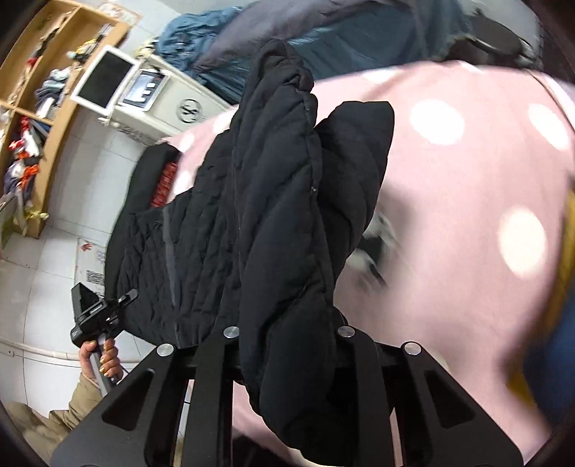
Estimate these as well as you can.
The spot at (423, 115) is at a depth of 238 mm.
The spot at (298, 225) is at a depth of 78 mm.
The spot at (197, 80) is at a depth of 1277 mm.
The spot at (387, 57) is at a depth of 595 mm.
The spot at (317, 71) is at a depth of 869 mm.
